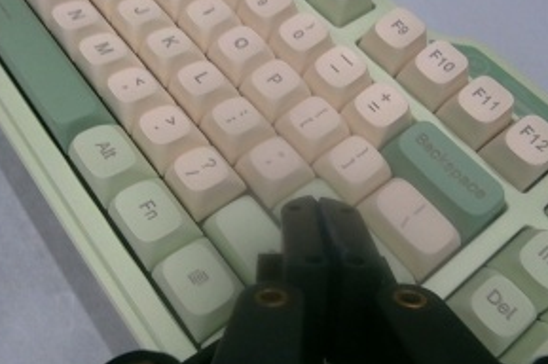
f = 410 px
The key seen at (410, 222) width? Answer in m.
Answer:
0.017 meters
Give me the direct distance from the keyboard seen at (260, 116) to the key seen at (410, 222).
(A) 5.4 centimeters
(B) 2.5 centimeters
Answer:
A
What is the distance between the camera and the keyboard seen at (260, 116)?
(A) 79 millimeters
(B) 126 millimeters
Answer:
B
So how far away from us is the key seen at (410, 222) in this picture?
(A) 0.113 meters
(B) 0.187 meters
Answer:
A
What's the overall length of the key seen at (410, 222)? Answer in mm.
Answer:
26 millimeters
